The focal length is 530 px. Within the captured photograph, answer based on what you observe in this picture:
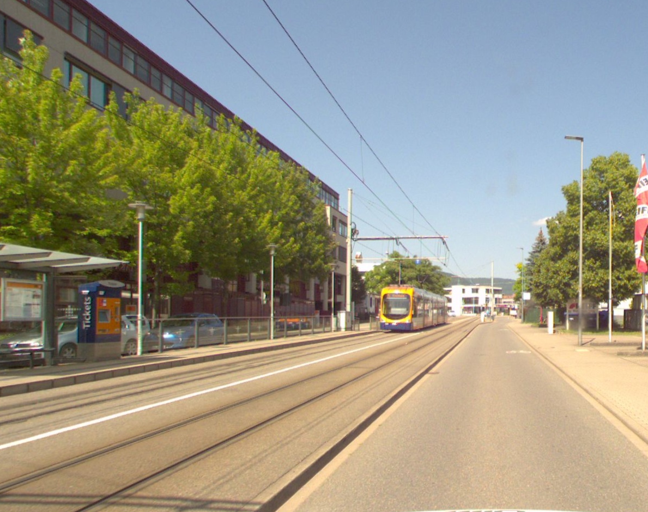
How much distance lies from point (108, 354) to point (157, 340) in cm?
719

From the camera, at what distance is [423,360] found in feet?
50.8

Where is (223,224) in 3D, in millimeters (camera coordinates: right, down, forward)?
(-4301, -1394, 27843)

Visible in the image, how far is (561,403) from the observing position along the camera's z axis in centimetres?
768

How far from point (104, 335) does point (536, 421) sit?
38.6ft

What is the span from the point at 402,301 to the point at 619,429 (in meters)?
32.2

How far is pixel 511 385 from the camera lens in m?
10.0

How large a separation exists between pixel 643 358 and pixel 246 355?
40.1 ft

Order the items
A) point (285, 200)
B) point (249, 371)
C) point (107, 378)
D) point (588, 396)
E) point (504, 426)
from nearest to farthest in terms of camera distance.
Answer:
point (504, 426) → point (588, 396) → point (107, 378) → point (249, 371) → point (285, 200)

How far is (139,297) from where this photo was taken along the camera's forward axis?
17.7 metres

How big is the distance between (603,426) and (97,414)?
6767 mm

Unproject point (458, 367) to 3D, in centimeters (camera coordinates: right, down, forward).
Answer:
(369, 303, 1401)

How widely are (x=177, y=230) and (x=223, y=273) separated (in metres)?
8.49

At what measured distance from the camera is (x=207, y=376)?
1260 cm

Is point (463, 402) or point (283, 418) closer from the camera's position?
point (283, 418)

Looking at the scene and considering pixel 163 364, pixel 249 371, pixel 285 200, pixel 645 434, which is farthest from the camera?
pixel 285 200

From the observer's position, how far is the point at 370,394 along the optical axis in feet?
29.5

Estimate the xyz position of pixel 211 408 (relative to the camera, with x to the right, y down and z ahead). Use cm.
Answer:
(-150, 218, 818)

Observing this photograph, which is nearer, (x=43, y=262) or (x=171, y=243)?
(x=43, y=262)

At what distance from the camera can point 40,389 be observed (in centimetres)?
1084

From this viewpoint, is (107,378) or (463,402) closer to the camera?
(463,402)

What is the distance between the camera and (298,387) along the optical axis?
10228 millimetres

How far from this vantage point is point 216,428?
6.85 m
